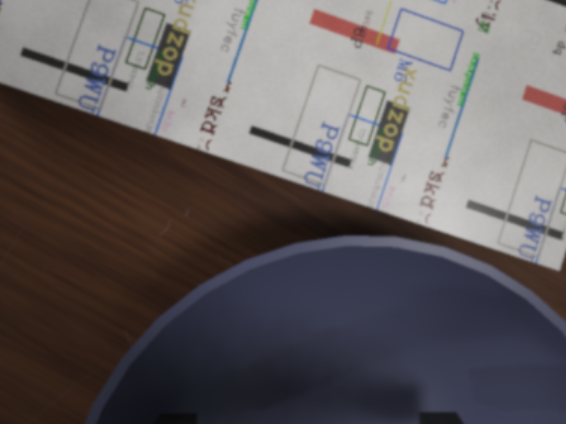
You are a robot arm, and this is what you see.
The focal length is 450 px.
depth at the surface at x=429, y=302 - 158 millimeters
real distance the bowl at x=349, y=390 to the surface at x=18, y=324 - 123 millimeters
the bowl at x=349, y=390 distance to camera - 172 millimeters
